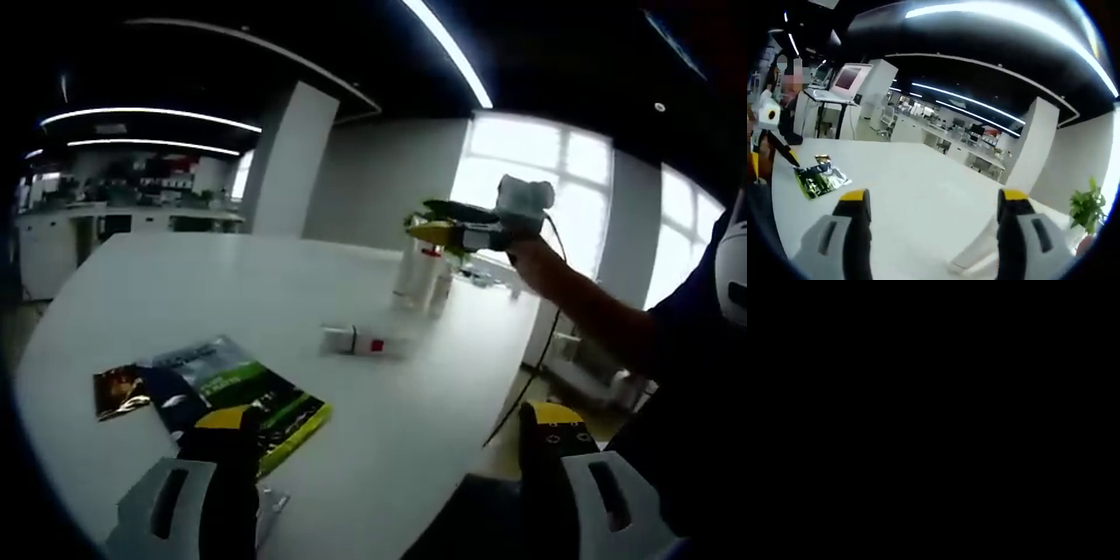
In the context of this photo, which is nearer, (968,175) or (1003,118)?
(968,175)

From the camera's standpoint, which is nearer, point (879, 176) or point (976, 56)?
point (879, 176)

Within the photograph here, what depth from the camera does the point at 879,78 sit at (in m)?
4.01

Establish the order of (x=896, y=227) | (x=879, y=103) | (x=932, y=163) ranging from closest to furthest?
1. (x=896, y=227)
2. (x=932, y=163)
3. (x=879, y=103)

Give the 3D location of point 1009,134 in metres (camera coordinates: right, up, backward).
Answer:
(2.931, 0.160, -4.071)

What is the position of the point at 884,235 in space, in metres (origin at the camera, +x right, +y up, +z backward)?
(-0.101, -0.205, -0.182)

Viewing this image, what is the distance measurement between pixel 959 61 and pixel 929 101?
7.654 feet

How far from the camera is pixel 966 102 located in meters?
4.42

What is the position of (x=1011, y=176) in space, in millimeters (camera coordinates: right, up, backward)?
(1751, -839, -2214)

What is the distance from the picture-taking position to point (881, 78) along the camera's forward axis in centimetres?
409.3

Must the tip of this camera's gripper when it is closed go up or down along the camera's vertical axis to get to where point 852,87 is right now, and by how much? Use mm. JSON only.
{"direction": "up", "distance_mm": 356}

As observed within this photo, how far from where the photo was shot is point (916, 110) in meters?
4.78

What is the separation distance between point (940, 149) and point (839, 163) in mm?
3169

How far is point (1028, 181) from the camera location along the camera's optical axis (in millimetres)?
2015

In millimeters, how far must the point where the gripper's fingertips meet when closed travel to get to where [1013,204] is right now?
78

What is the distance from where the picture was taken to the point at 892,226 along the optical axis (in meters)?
0.22

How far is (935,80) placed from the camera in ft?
14.53

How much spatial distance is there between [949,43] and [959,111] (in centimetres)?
279.1

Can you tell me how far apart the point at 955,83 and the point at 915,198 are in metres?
4.36

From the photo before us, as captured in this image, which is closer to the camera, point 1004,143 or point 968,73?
point 968,73

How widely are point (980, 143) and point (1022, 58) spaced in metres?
3.40

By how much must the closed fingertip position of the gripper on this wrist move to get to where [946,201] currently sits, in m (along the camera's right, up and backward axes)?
(0.038, -0.180, -0.286)

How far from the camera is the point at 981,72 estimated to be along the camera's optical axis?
2671 millimetres

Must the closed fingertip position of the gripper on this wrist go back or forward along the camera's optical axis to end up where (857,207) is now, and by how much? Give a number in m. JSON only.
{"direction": "back", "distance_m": 0.059}

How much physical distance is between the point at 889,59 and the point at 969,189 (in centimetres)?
518.0

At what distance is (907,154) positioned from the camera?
0.75 m

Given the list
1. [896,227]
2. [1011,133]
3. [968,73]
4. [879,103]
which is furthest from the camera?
[879,103]
